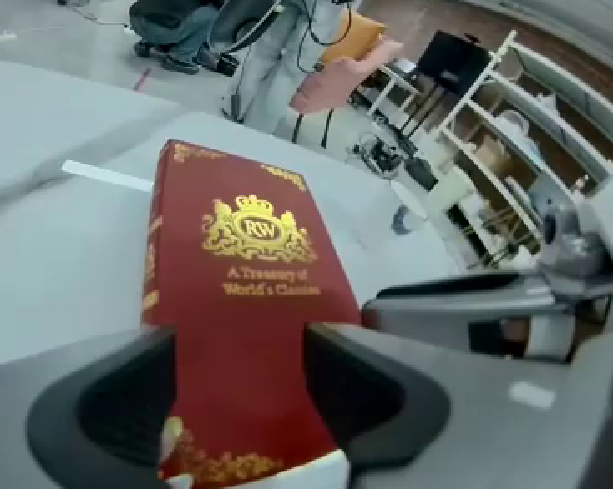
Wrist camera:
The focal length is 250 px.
**How far from the camera would you say the surface at (446, 149) is? I need it in cm.**
293.9 cm

**Could you check if the surface at (258, 207) is closer to the camera than 11 cm? Return a boolean.**
false

**Give me the depth of the surface at (192, 102). I need it in cm.**
115.4 cm

**Could you work out the distance between the surface at (333, 147) and the surface at (446, 149)? I need it in cm.**
194.4 cm

**Which is further into the scene, the surface at (303, 122) or the surface at (87, 74)?**
the surface at (303, 122)

**Has the surface at (333, 147) got more than 400 cm of space between it and the camera? Return a boolean.**
false

**How far from the camera would you say the surface at (221, 221) is? I need it in cm.**
19.2 cm

**How far is the surface at (303, 122) to the surface at (258, 207)? I need it in cm.**
184.9 cm

